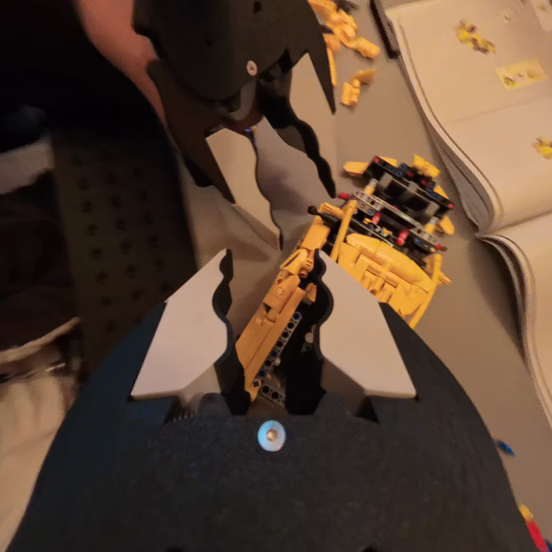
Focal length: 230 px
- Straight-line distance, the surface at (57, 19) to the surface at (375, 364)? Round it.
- 23 cm
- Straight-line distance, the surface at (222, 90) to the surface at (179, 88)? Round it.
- 2 cm
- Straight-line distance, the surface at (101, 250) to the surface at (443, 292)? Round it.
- 31 cm
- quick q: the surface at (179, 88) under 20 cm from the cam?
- Yes
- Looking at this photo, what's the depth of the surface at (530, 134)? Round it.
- 23 cm
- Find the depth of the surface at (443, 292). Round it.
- 23 cm
